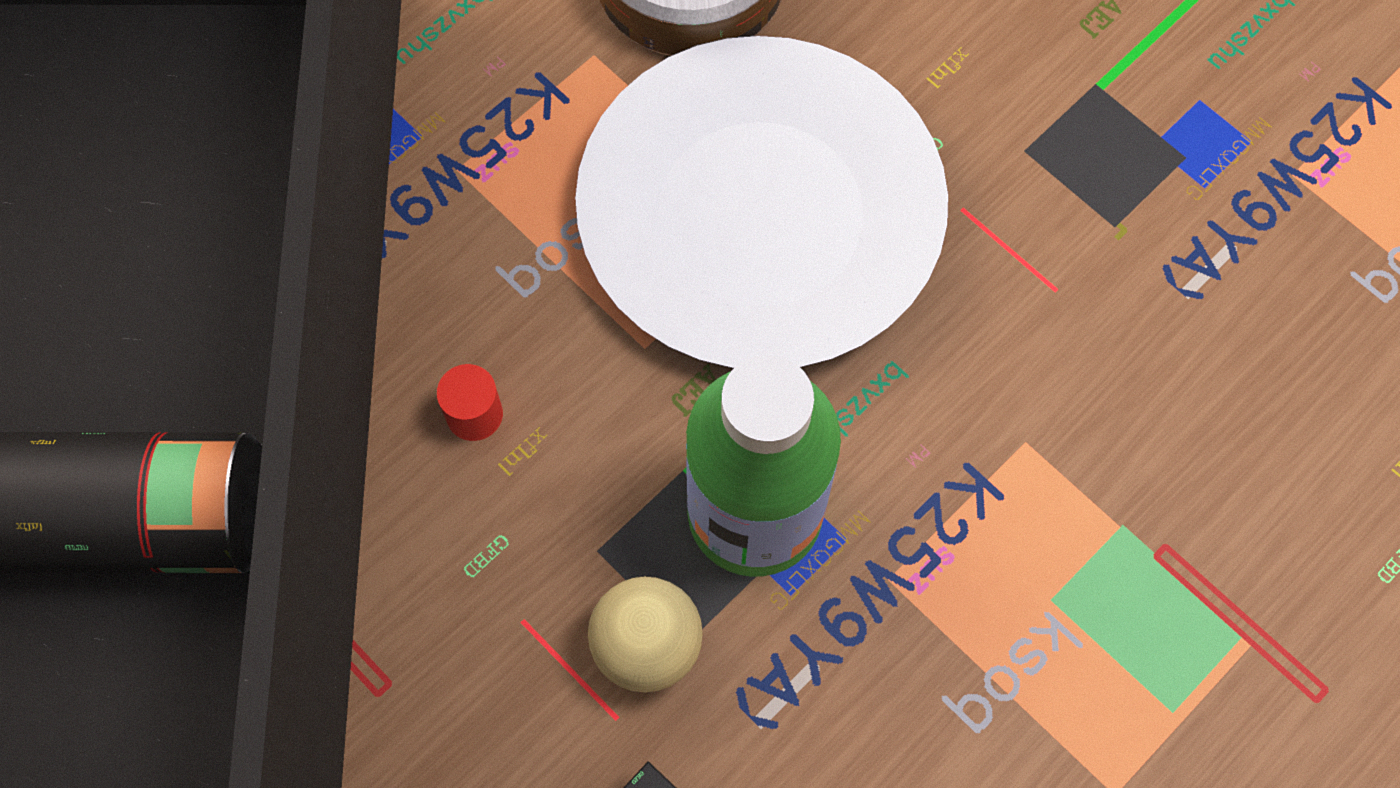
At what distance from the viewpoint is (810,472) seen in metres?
0.574

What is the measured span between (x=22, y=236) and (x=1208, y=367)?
0.497m

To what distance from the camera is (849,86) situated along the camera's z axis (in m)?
0.722

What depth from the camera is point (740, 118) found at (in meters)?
0.728

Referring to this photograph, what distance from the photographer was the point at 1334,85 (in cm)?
74.0

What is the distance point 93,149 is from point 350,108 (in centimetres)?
14.9

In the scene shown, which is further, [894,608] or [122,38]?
[122,38]

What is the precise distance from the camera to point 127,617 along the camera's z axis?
0.652 m

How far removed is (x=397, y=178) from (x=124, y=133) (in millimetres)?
120

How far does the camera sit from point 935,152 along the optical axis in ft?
2.319

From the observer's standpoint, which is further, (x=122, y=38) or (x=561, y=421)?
(x=122, y=38)

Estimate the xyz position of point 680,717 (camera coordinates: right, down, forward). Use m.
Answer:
(-0.007, 0.123, 0.642)

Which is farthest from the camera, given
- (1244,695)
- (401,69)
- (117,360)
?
(401,69)

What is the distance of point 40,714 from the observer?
2.097ft

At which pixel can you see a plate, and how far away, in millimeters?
(761, 201), 715 millimeters

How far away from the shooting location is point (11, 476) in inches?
24.28

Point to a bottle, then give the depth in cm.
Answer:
(760,466), 56.5 cm

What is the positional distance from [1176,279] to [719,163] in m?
0.198

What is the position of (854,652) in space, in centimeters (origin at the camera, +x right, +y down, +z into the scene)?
(6.0, 10.0, 65.1)
